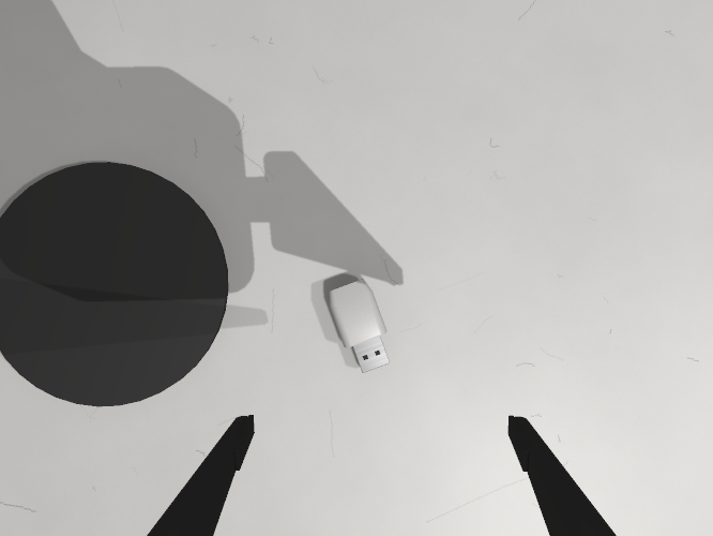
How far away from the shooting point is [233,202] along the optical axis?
0.253 metres

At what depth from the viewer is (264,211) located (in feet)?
0.830

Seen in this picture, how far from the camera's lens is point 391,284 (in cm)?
25.3

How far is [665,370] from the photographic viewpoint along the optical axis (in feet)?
0.829

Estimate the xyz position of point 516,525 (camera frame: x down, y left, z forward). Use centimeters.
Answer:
(10.8, -6.7, 25.2)

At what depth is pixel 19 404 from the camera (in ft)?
0.826

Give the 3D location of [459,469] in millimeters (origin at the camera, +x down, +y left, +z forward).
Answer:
(84, -43, 252)

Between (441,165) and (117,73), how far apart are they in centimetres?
14.1

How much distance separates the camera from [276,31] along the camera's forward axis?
25.4 centimetres

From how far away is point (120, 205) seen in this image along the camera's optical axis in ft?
0.816

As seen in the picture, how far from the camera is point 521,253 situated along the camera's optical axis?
25.3cm

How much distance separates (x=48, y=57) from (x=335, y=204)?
134 millimetres

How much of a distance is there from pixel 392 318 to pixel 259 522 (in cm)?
10.1

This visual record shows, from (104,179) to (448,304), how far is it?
151 mm
